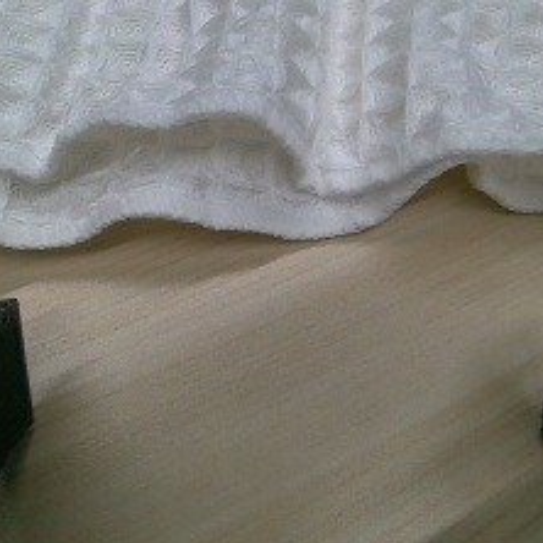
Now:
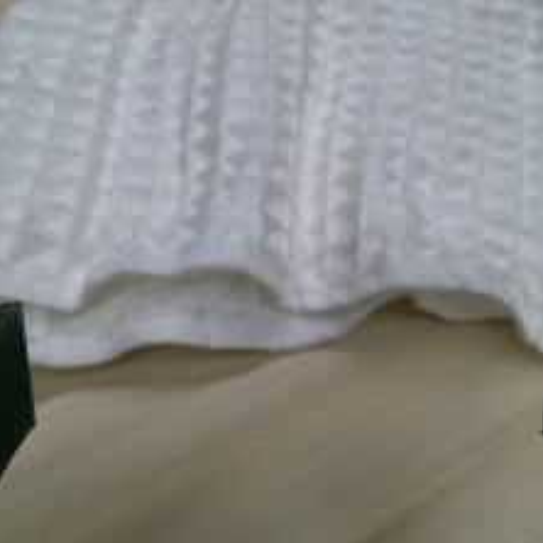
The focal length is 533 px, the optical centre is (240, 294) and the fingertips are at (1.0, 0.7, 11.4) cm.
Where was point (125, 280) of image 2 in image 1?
[109, 149]
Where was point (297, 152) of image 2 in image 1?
[326, 9]
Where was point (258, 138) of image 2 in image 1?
out of view
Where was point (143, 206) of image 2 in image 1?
[133, 66]
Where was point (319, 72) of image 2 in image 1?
out of view
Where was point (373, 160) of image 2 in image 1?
[423, 10]
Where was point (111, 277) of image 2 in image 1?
[88, 129]
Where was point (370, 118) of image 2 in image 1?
out of view
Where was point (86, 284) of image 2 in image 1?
[58, 144]
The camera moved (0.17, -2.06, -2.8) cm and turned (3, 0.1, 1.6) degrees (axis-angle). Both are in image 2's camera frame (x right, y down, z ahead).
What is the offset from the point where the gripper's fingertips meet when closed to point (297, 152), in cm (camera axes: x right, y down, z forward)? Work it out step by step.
Match in image 1: (326, 9)
Lens distortion: small
With the camera's turn undone = (326, 9) rotated by (-3, -0.1, -1.6) degrees = (315, 42)
Parallax in y = 42 - 152 = -110 px
Pixels from centre = 42 - 294 = -252 px
Depth = (focal length * move down - pixels from centre * move ahead) / parallax = (533 * (-2.06) - (-252) * (-2.8)) / (-110) = (-1097.98 - 705.6) / (-110) = -1803.58 / (-110) = 16.4 cm
Right of the camera = (x - centre x) * depth / focal length = (297 - 240) * 16.4 / 533 = 1.8 cm
Down from the camera = (y - centre y) * depth / focal length = (152 - 294) * 16.4 / 533 = -4.4 cm
Offset = (right, down, depth) - fingertips = (1.8, -4.4, 16.4) - (1.0, 0.7, 11.4) = (0.8, -5.1, 5.0) cm
Between the fingers? no
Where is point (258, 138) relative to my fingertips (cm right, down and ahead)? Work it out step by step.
Match in image 1: out of view, so can't triangulate
Depth ≈ 15.1 cm
Right of the camera = (x - centre x) * depth / focal length = (258 - 240) * 15.1 / 533 = 0.5 cm
Down from the camera = (y - centre y) * depth / focal length = (138 - 294) * 15.1 / 533 = -4.4 cm
Offset = (right, down, depth) - fingertips = (0.5, -4.4, 15.1) - (1.0, 0.7, 11.4) = (-0.5, -5.1, 3.7) cm
Between the fingers? no
